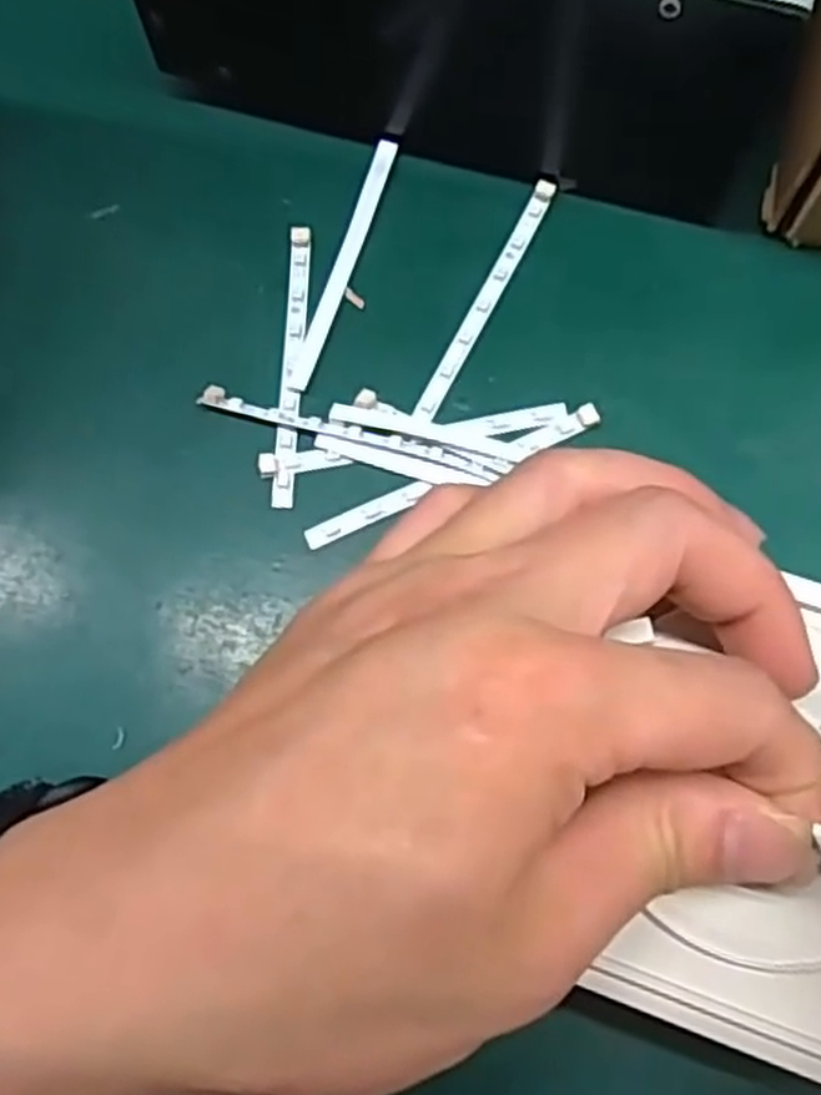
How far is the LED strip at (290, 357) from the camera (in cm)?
27.9
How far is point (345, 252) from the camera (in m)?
0.285
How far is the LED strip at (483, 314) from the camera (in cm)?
28.3
